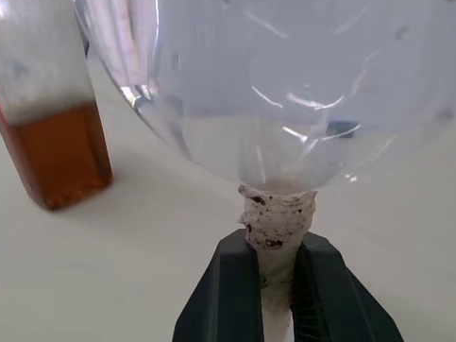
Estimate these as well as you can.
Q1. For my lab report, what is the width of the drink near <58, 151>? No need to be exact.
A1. about 6 cm

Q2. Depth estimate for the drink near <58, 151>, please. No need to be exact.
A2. about 24 cm

